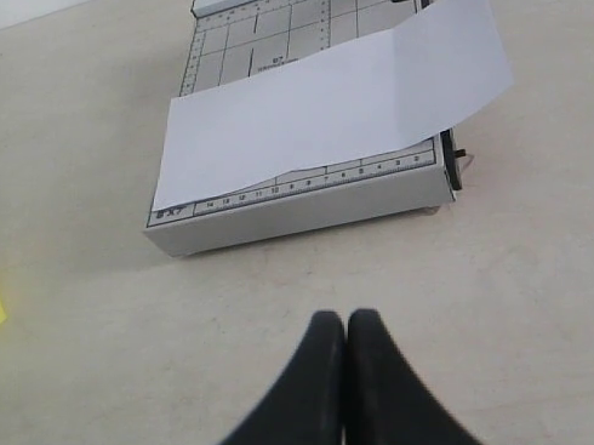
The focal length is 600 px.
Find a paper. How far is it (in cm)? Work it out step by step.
Location: (377, 93)
Endpoints: (160, 174), (500, 41)
Span in the image = sqrt((500 - 160)**2 + (174 - 41)**2) = 365 px
Actual span ~ 21.4 cm
Distance = focal length * actual span / span in the image = 600 * 21.4 / 365 = 35.2 cm
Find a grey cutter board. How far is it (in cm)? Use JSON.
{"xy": [263, 33], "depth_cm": 42.9}
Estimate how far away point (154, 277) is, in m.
0.37
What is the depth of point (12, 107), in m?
0.56
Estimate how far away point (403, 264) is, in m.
0.32
